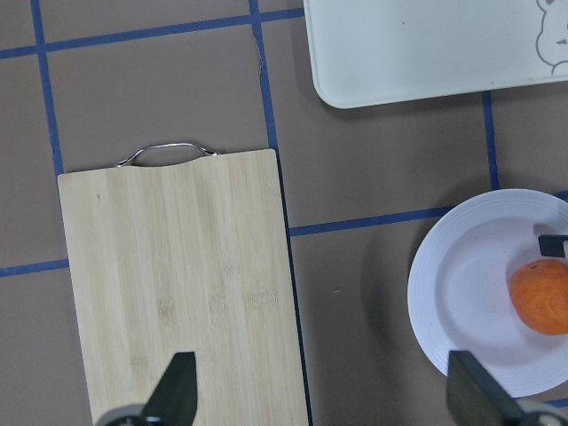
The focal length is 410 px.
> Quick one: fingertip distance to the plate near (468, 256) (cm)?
35.4 centimetres
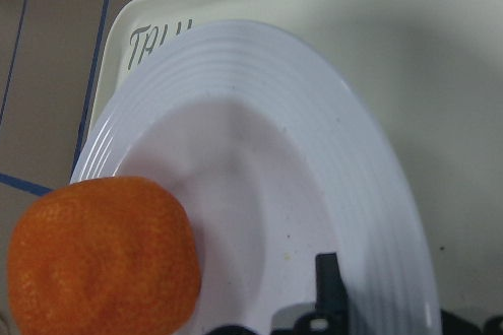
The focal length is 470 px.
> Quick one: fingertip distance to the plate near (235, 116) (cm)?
7.1 centimetres
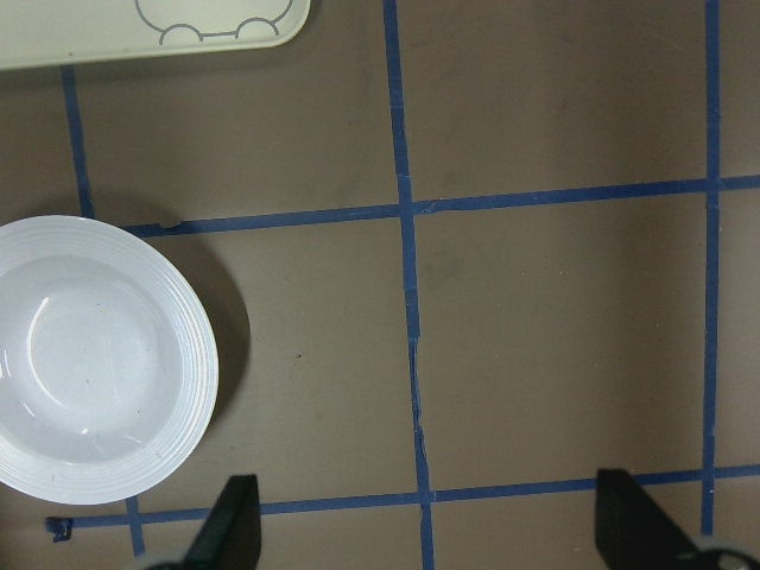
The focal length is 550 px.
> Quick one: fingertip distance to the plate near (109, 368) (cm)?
36.2 centimetres
